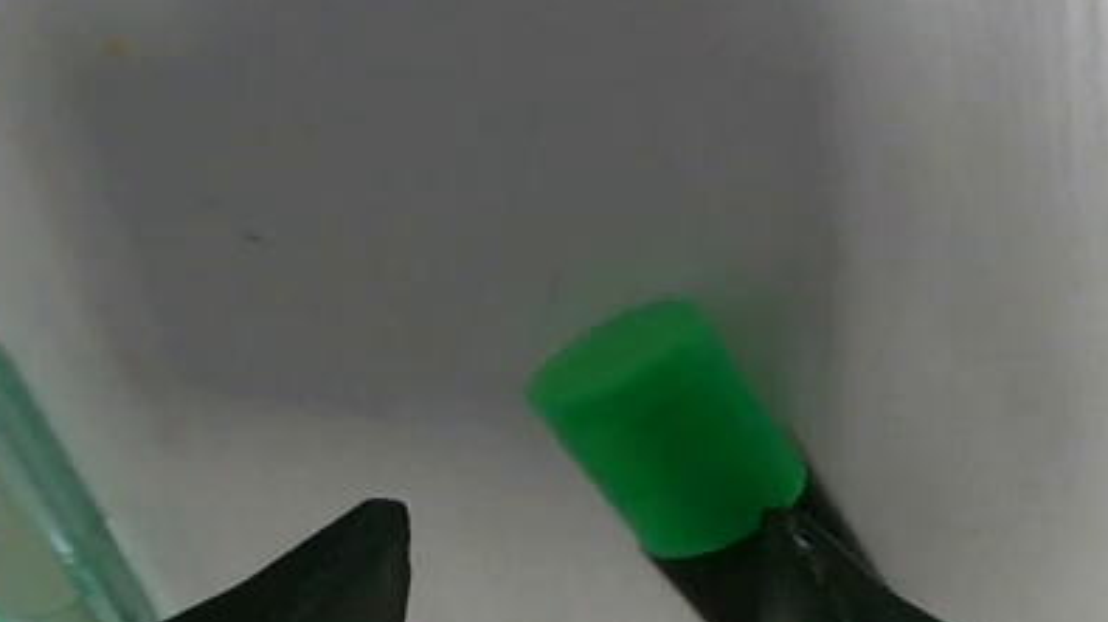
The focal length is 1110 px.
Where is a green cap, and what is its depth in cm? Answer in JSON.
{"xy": [645, 398], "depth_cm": 14.4}
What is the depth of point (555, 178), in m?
0.140
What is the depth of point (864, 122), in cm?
13.2
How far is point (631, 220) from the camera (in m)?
0.143
